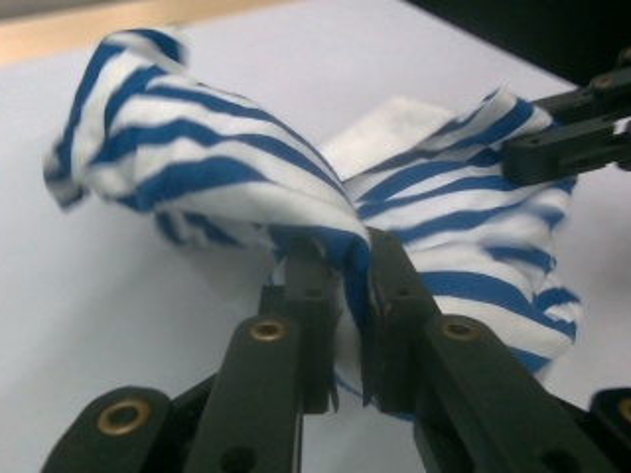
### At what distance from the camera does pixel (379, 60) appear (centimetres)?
37.8 cm

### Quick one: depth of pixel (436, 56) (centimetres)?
40.8 cm

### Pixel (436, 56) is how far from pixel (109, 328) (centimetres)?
37.1 cm

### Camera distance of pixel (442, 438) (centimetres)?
6.9 cm

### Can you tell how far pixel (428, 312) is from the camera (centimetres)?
7.9 cm

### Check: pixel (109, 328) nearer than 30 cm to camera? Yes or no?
Yes

